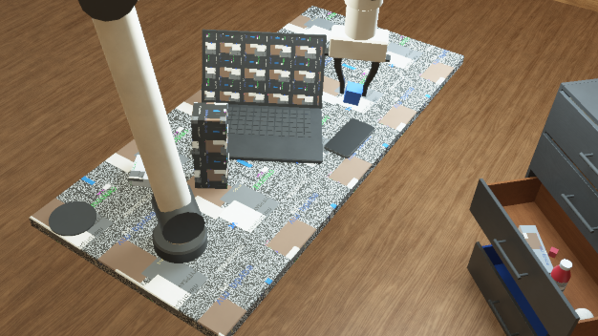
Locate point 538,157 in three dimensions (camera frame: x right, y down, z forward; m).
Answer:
(0.747, -0.035, 2.107)

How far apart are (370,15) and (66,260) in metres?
1.672

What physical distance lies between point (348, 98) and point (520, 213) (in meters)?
1.155

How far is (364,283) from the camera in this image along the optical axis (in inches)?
93.78

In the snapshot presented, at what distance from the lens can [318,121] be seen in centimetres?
172.3

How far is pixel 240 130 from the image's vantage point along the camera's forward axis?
1.676 meters

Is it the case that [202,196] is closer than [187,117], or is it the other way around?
[202,196]

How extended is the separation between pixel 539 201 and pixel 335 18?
0.910 meters

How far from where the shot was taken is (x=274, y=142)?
1.649 metres

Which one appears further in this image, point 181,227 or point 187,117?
point 187,117

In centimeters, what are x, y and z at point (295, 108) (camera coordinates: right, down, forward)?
(-0.9, -16.0, 176.1)

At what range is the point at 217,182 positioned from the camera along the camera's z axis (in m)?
1.516

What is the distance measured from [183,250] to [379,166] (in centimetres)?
164.3

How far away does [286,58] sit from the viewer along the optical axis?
171.4 centimetres

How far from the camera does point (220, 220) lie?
1.456 metres

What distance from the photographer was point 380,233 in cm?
257.1
